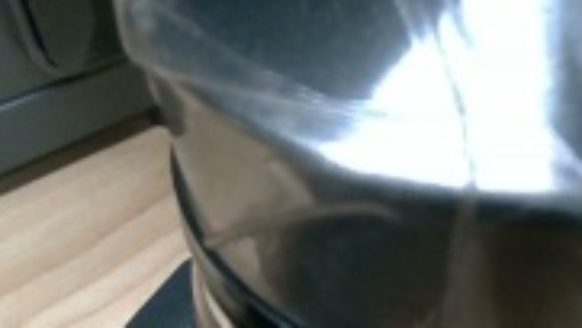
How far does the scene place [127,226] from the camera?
0.198 m

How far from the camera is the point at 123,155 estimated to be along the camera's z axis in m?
0.224

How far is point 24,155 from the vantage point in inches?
8.91

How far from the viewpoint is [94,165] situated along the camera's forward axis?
22.0 cm

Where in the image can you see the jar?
(561,188)

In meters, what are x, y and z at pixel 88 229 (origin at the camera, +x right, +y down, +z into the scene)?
(-0.053, 0.018, 0.197)

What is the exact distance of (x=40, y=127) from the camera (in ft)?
0.745

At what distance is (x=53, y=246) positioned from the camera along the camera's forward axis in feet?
0.632

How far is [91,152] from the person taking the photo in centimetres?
22.6

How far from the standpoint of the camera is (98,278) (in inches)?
7.26

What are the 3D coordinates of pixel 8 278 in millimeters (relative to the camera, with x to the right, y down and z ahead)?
(-69, 29, 185)
